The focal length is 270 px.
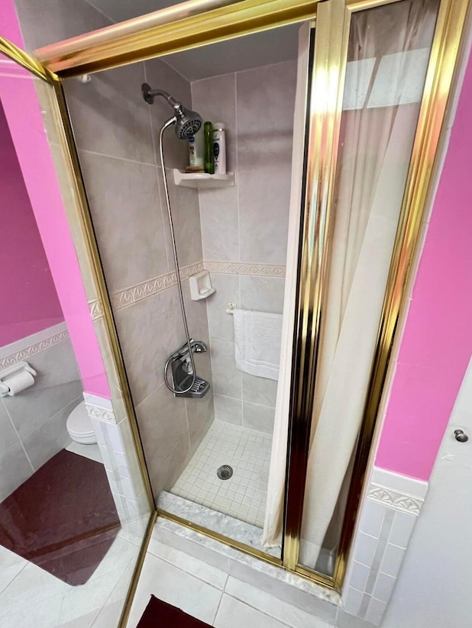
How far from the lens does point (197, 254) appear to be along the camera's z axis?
1.58m

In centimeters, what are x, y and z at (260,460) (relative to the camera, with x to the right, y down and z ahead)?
(16, 94, 174)

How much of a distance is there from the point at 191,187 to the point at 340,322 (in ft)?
3.63

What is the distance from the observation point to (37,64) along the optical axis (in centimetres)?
71

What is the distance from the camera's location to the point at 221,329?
1.79 metres

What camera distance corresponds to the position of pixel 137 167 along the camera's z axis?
1.09 metres

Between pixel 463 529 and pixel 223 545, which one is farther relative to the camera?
pixel 223 545

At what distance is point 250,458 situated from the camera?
1.75 meters

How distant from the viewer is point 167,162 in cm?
126

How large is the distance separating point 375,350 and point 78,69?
1.13m

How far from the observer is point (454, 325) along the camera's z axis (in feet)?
1.92

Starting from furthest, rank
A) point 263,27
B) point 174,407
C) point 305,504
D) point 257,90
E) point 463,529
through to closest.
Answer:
1. point 174,407
2. point 257,90
3. point 305,504
4. point 463,529
5. point 263,27

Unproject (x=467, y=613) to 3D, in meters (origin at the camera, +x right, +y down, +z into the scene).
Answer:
(0.70, 0.90, 0.81)

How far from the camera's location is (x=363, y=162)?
64 cm

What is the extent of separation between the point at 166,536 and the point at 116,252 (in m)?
1.34

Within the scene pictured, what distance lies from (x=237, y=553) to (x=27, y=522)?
44.3 inches

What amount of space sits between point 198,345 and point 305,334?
0.96 metres

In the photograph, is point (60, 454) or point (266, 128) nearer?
point (266, 128)

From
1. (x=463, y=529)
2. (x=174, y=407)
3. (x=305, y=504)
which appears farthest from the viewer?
(x=174, y=407)

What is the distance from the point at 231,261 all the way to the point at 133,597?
1656 millimetres

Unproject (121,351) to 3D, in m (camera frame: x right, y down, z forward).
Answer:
(-0.46, 0.15, 1.08)

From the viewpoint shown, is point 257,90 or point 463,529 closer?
point 463,529

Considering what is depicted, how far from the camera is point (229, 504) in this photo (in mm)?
1481
